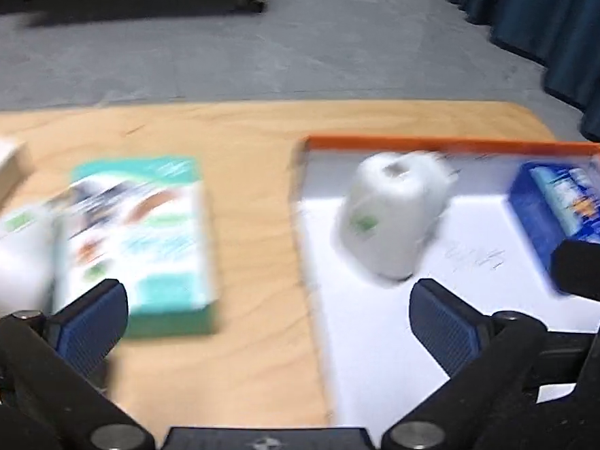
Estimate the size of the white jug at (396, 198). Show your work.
True size ≈ 6.8 cm
Endpoints: (365, 269), (417, 153)
Size in pixels = √((417 - 365)² + (269 - 153)²) = 127 px
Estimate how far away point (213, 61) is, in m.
1.12
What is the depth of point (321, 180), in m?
0.30
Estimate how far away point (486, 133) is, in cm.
38.8
